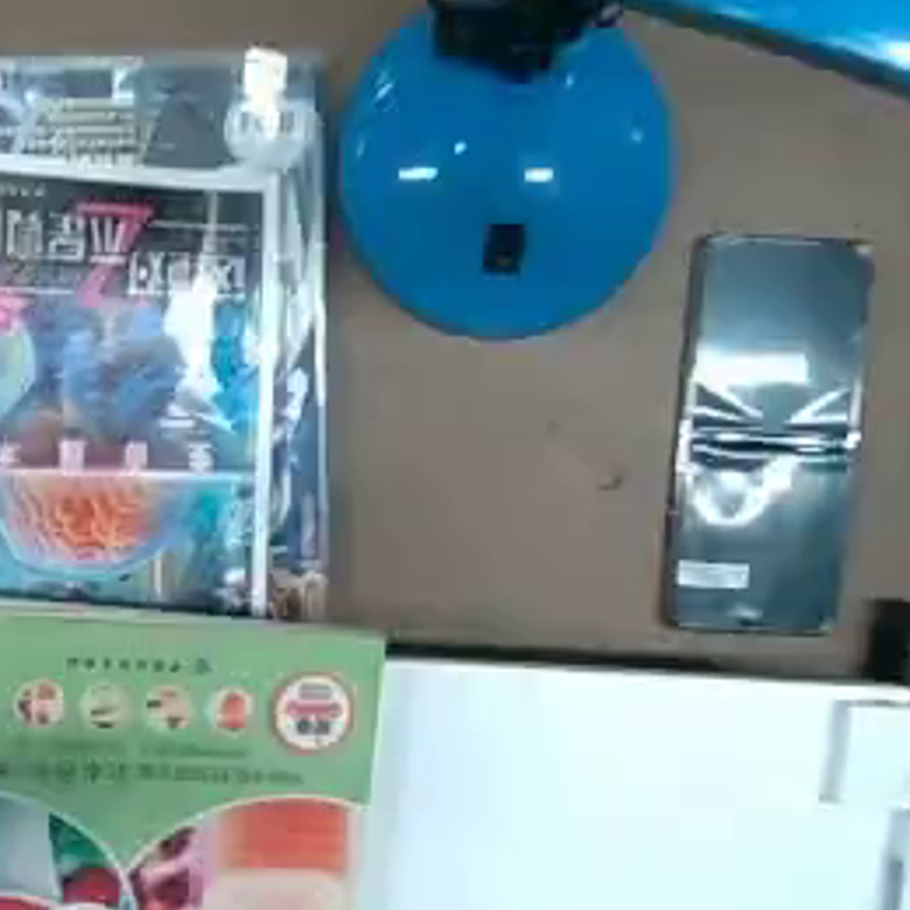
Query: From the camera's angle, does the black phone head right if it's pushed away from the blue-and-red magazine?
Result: yes
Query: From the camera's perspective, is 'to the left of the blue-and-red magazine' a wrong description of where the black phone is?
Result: yes
